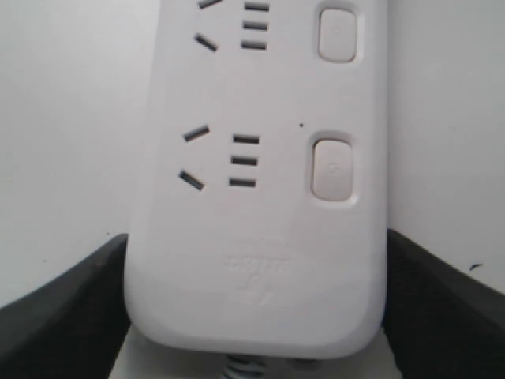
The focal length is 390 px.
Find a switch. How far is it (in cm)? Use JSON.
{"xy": [332, 169], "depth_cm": 10.9}
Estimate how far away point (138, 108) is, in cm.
14.4
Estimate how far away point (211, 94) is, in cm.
11.3
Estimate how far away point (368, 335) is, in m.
0.102
